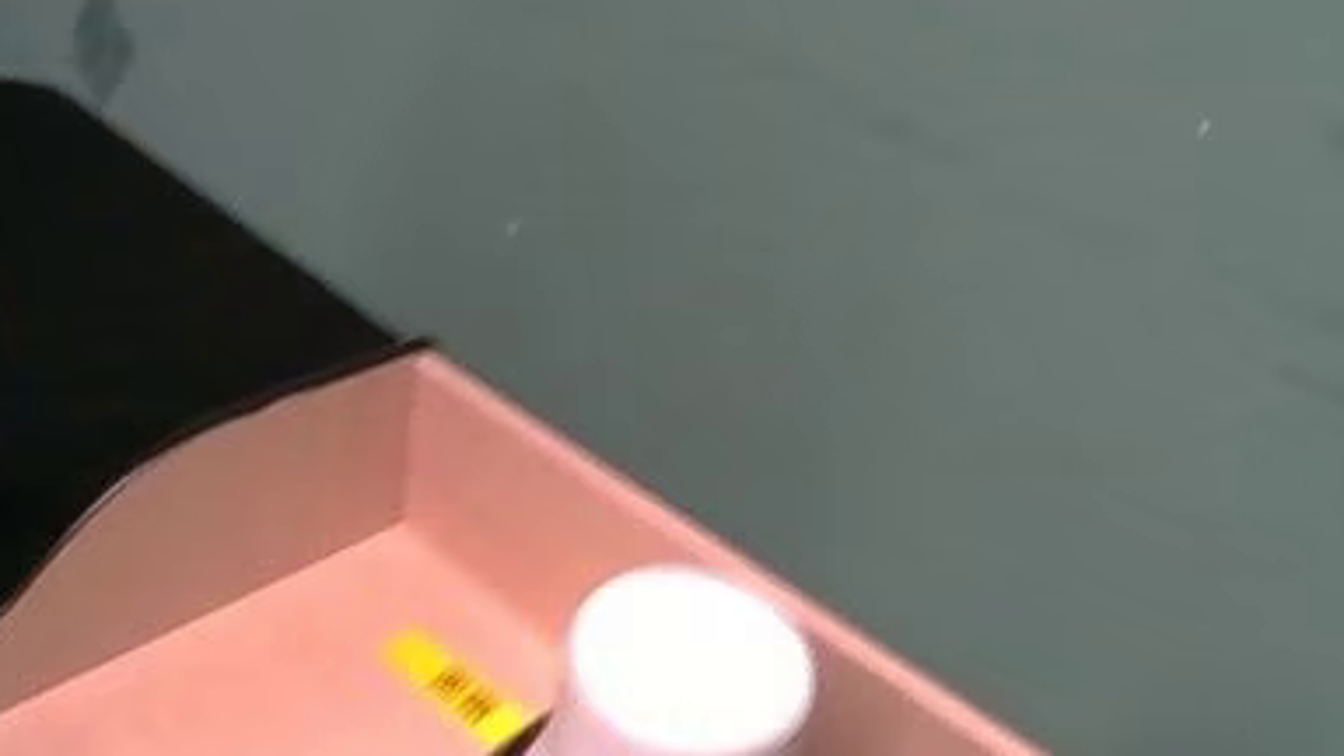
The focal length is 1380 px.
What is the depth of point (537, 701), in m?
0.327
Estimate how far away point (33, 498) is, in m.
0.499
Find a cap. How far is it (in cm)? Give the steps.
Pixel: (673, 743)
Edges: (567, 684), (794, 741)
Span in pixels = √((794 − 567)² + (741 − 684)²) = 234 px
Real span ≈ 3.1 cm
Depth = focal length × real span / span in pixels = 1380 × 3.1 / 234 = 18.3 cm
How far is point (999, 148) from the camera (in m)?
0.390
